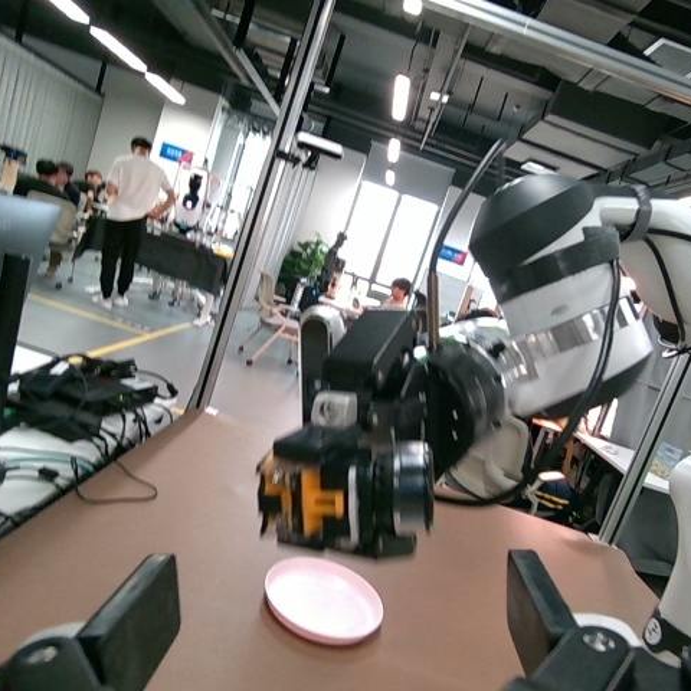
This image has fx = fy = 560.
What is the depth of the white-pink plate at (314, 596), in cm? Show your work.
Actual span ≈ 18.8 cm
Edge pixels: (266, 580), (380, 623)
Apparent span = sqrt((380 - 266)^2 + (623 - 580)^2) = 122 px
Depth = focal length * actual span / apparent span = 560 * 18.8 / 122 = 86.3 cm
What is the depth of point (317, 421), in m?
0.332
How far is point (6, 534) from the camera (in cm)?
79.6
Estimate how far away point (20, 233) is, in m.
1.105
